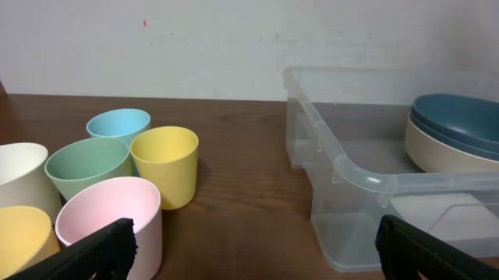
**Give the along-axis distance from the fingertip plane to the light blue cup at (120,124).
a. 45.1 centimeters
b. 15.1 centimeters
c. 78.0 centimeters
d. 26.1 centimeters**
d.

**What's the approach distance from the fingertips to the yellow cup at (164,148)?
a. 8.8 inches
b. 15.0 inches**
a.

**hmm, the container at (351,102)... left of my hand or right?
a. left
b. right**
b.

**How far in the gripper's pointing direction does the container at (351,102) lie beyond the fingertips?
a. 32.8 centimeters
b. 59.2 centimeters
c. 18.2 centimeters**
a.

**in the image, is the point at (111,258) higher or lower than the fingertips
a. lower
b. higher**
a.

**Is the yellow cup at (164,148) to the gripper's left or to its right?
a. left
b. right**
a.

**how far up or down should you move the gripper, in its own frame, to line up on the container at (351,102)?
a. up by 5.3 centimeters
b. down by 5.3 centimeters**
b.

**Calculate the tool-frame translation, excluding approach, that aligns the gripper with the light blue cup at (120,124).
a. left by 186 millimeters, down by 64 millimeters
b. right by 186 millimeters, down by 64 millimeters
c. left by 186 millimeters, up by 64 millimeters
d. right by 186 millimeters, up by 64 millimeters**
a.

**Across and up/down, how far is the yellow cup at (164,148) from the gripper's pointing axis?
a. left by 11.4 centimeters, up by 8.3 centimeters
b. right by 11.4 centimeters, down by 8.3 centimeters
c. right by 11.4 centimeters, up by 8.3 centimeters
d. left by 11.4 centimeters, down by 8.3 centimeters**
d.

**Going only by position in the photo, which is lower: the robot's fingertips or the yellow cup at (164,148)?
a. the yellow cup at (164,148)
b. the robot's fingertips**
b.

